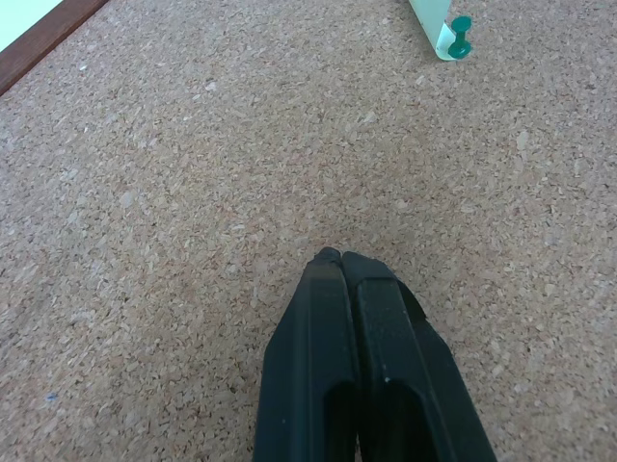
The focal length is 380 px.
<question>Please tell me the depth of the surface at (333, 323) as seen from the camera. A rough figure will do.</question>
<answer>6 cm</answer>
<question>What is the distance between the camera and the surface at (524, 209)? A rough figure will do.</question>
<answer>11 cm</answer>
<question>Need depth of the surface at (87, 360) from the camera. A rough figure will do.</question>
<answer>10 cm</answer>
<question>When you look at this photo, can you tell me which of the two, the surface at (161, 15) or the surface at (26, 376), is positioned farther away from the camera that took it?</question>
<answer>The surface at (161, 15)</answer>
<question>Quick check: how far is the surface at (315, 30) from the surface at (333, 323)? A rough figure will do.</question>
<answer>13 cm</answer>
